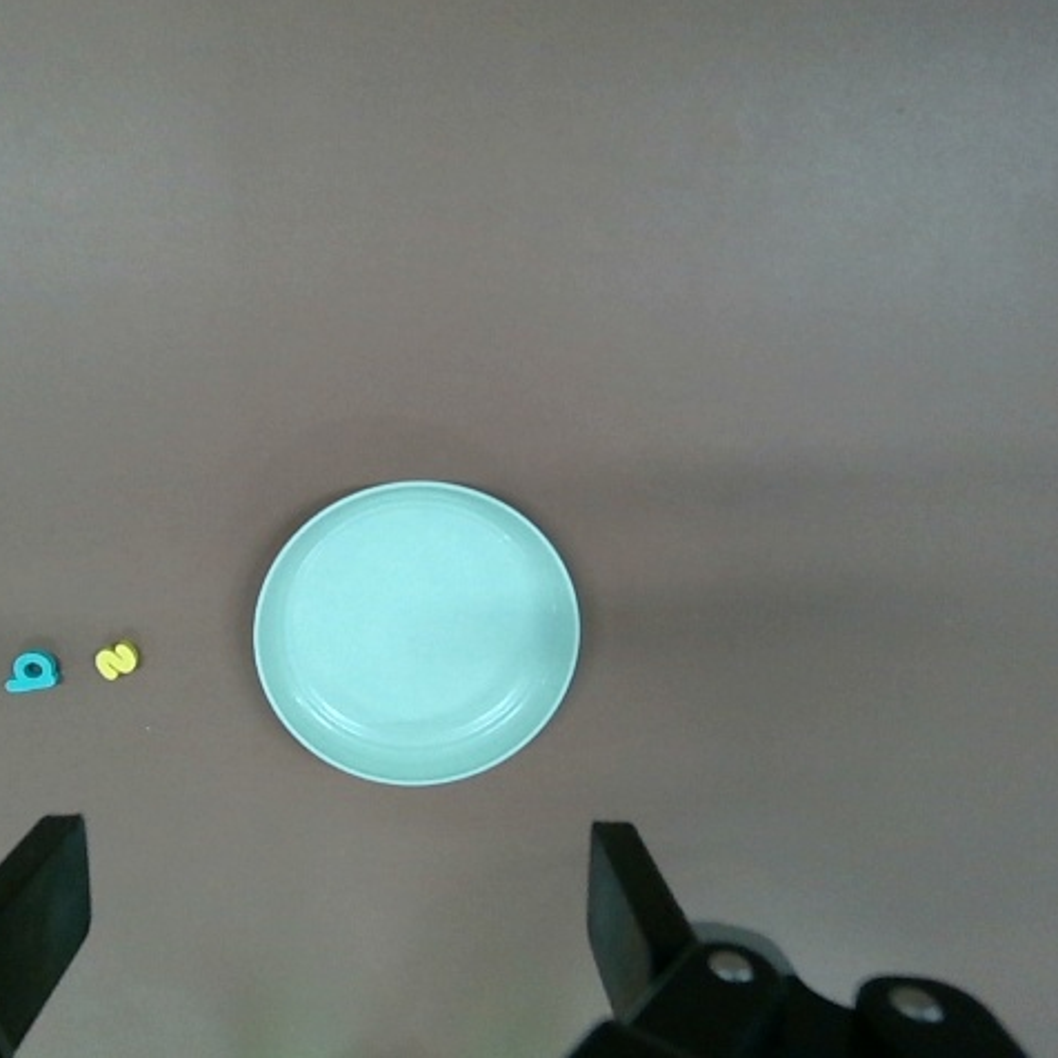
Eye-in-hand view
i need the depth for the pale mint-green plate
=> Its depth is about 54.4 cm.
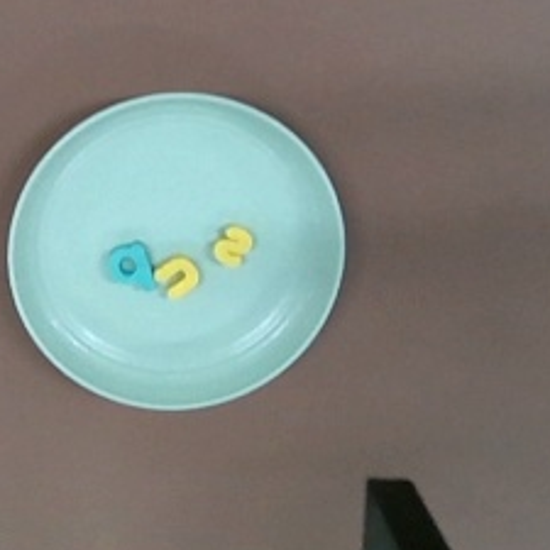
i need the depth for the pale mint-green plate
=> Its depth is about 56.5 cm.
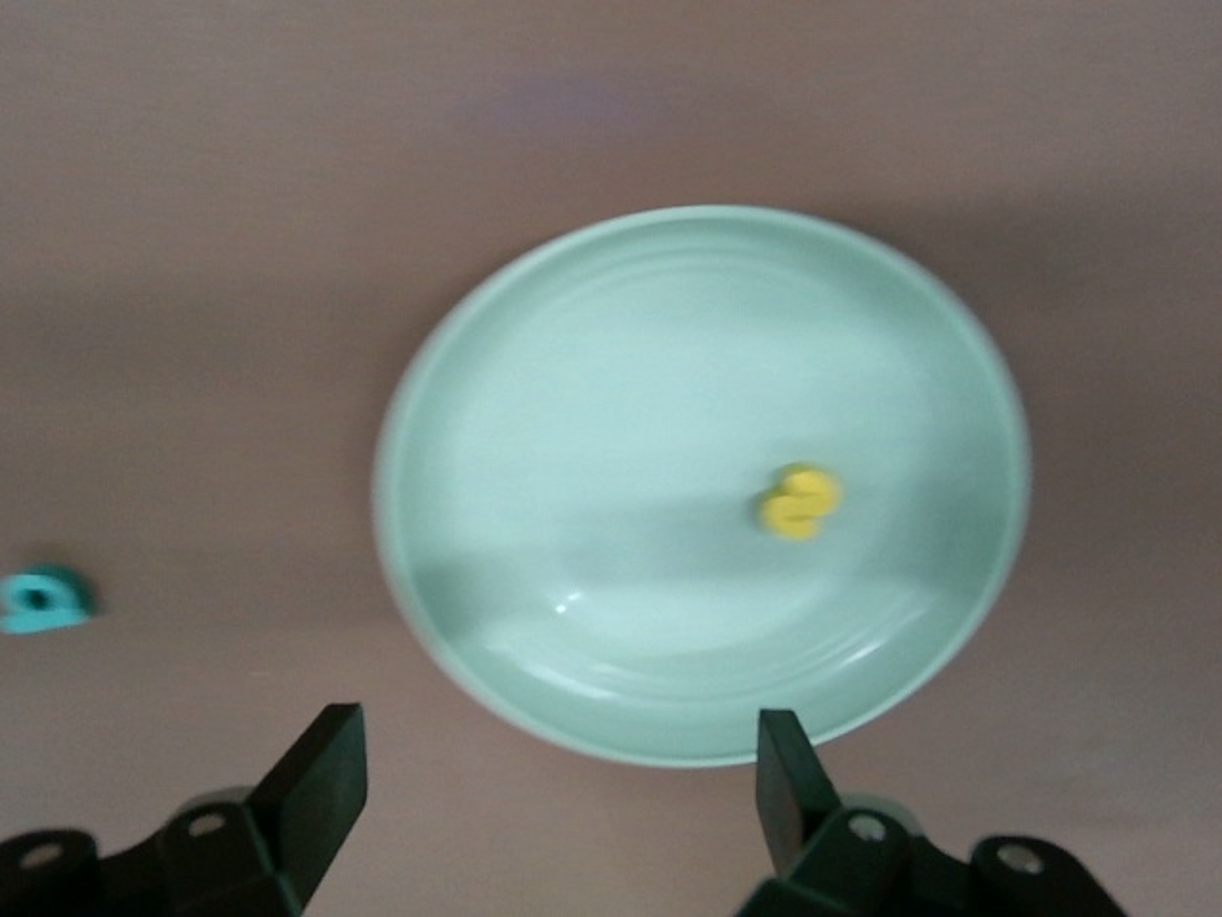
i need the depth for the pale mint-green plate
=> Its depth is about 24.2 cm.
